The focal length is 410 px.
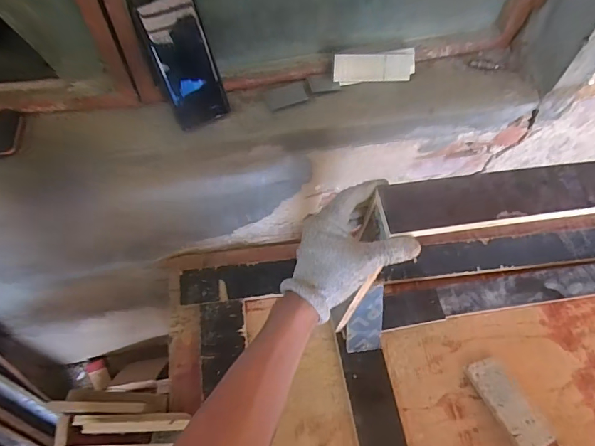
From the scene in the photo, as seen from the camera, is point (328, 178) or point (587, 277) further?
point (587, 277)

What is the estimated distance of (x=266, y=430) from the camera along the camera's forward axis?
0.348 metres

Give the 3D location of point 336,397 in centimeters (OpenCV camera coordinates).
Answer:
(6.7, 30.6, 72.3)

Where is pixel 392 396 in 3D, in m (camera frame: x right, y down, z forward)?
(0.164, 0.301, 0.721)

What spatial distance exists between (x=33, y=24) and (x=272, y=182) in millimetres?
375

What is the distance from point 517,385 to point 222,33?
0.753 m

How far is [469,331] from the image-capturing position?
2.616ft

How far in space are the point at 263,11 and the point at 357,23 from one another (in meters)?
0.136

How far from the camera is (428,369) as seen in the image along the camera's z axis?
761 millimetres

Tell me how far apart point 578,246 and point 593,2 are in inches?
21.64

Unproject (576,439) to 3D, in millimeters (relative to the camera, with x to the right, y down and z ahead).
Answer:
(477, 370, 722)

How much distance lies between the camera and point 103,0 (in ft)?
1.494

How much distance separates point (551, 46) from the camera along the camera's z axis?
1.956ft

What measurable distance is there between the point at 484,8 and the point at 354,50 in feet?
0.667

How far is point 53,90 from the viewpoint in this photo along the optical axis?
563 millimetres

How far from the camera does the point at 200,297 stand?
783 mm

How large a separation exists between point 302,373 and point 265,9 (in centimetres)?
58.0

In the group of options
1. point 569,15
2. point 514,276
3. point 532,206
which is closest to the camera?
point 532,206

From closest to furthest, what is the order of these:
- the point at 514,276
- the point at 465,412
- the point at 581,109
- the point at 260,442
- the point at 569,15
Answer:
the point at 260,442
the point at 569,15
the point at 581,109
the point at 465,412
the point at 514,276

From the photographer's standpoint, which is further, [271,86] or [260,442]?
[271,86]

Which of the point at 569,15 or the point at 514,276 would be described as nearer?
the point at 569,15

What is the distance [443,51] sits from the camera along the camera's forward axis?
65.2 cm

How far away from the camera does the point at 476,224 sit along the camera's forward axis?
44.4 centimetres
